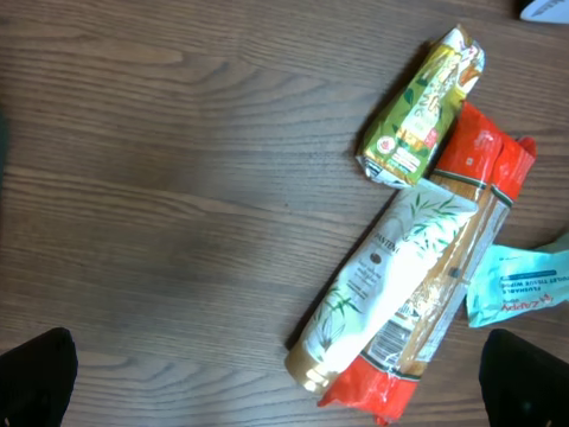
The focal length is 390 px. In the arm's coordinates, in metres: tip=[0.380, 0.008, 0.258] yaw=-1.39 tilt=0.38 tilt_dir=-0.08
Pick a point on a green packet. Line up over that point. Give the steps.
Green packet: at (408, 129)
Spot straight below the gripper: (241, 224)
Error right in the image ≈ 0.135 m
Error up in the image ≈ 0.084 m
Image right, in the arm's axes = (cos(yaw), sin(yaw)) = (cos(-1.39), sin(-1.39)) = (0.180, -0.984)
Image up, in the arm's axes = (-sin(yaw), cos(yaw)) = (0.984, 0.180)
Move = error right × image right + error up × image up = 0.135 × (0.180, -0.984) + 0.084 × (0.984, 0.180) = (0.107, -0.118) m
Goal = tip + move = (0.380, 0.008) + (0.107, -0.118) = (0.487, -0.110) m
Length of the move = √(0.107² + (-0.118)²) = 0.159 m
Lined up before moving (within 0.02 m)? 0.159 ≥ 0.02, so no
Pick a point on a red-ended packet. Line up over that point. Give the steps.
Red-ended packet: at (485, 164)
Spot straight below the gripper: (241, 224)
Error right in the image ≈ 0.204 m
Error up in the image ≈ 0.057 m
Image right, in the arm's axes = (cos(yaw), sin(yaw)) = (cos(-1.39), sin(-1.39)) = (0.180, -0.984)
Image up, in the arm's axes = (-sin(yaw), cos(yaw)) = (0.984, 0.180)
Move = error right × image right + error up × image up = 0.204 × (0.180, -0.984) + 0.057 × (0.984, 0.180) = (0.093, -0.190) m
Goal = tip + move = (0.380, 0.008) + (0.093, -0.190) = (0.473, -0.182) m
Length of the move = √(0.093² + (-0.190)²) = 0.212 m
Lined up before moving (within 0.02 m)? 0.212 ≥ 0.02, so no
